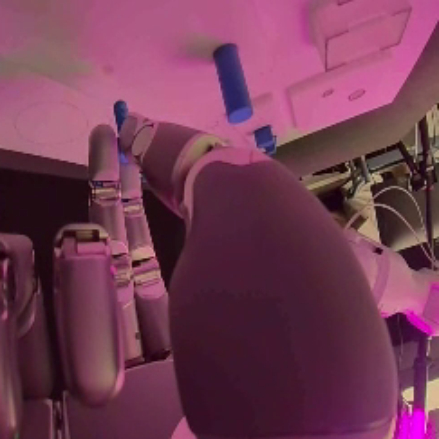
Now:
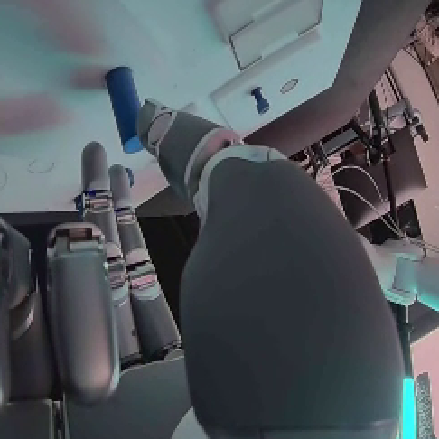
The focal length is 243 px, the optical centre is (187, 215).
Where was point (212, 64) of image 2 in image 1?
[299, 59]
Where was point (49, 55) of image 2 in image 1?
[171, 15]
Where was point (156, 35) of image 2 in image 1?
[264, 22]
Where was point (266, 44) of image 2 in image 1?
[352, 52]
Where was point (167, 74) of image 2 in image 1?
[260, 60]
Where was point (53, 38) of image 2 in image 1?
[179, 1]
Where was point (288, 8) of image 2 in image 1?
[377, 25]
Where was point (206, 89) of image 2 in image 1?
[286, 82]
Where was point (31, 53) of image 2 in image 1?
[156, 9]
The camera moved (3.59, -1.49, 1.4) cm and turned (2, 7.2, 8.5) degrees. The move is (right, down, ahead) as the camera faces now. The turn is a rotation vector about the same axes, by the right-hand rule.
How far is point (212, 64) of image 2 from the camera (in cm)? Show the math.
Same point in image 1: (299, 59)
Lens distortion: too large to triangulate
Depth by eye ≈ 17.6 cm
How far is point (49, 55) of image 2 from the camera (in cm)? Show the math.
Same point in image 1: (171, 15)
Lens distortion: too large to triangulate
Depth by eye ≈ 10.7 cm
